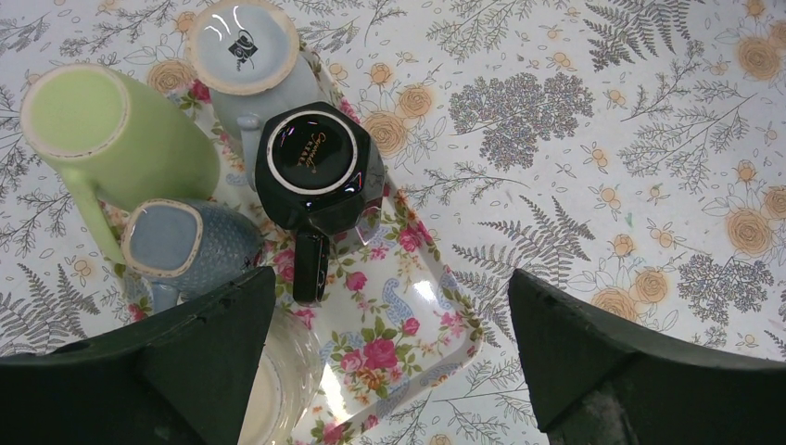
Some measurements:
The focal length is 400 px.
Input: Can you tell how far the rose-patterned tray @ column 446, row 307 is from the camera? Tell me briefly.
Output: Roughly 0.308 meters from the viewpoint.
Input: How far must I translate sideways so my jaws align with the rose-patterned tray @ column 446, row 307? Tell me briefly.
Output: 0.042 meters right, approximately.
